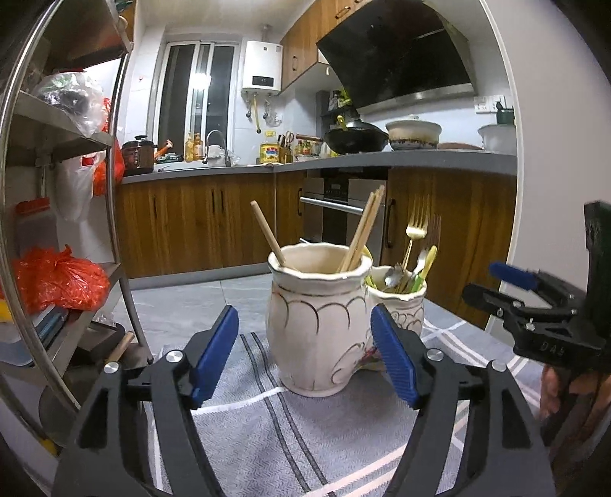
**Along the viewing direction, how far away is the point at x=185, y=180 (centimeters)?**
About 132.2 centimeters.

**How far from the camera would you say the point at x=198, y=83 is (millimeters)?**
About 1662 millimeters.

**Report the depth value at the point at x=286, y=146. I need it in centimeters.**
About 188.1 centimeters.

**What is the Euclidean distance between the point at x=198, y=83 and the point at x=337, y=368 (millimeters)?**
About 2471 millimeters.

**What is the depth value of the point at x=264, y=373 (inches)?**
About 8.9 inches.

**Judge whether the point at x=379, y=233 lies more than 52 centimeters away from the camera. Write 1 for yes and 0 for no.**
1

